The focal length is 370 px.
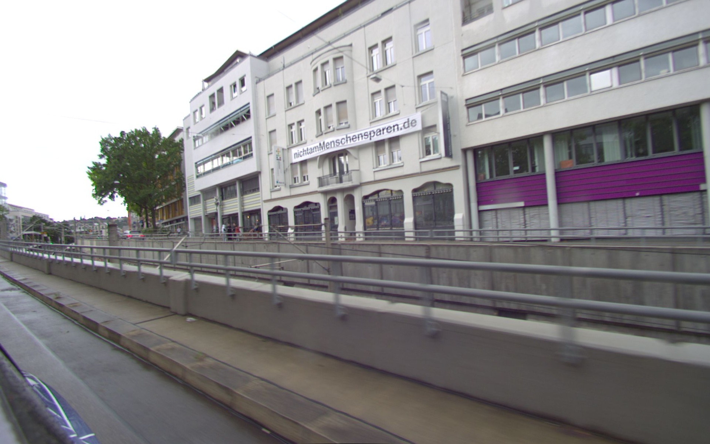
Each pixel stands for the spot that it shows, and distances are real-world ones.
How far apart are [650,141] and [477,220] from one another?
34.9ft

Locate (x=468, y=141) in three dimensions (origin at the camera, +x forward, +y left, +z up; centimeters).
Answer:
(2263, -729, 470)

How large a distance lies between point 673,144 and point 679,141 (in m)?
4.67

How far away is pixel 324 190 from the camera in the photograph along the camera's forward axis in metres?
29.8

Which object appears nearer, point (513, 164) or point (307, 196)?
point (513, 164)

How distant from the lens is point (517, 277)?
10116 millimetres

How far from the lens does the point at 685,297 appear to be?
7.92 metres

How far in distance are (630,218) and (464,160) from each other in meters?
9.08

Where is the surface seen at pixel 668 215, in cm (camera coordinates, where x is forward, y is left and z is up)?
(1740, -1506, 26)

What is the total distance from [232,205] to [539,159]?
1234 inches

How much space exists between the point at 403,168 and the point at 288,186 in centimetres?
1236

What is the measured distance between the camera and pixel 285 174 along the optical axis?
111 ft

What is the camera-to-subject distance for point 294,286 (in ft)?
55.5

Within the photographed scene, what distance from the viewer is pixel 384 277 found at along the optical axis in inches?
518

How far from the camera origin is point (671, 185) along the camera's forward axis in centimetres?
1723

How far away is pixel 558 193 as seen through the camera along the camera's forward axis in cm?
2021

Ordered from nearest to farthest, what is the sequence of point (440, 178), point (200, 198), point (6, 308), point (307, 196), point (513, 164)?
point (6, 308) → point (513, 164) → point (440, 178) → point (307, 196) → point (200, 198)

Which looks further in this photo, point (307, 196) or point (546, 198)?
point (307, 196)

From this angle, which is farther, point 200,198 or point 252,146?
point 200,198

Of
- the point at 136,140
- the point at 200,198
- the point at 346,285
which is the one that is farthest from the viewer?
the point at 136,140

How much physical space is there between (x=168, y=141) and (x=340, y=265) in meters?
74.2

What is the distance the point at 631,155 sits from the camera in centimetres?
2193

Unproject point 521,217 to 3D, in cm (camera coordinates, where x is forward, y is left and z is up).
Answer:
(2167, -1013, 22)
